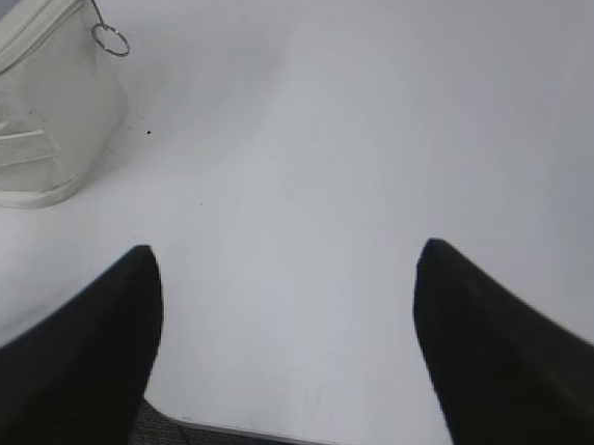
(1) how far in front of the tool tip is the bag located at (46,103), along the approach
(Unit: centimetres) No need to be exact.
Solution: Roughly 23 cm ahead of the tips.
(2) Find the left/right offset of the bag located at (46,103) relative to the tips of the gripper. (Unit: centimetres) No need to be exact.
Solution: About 15 cm left, I think.
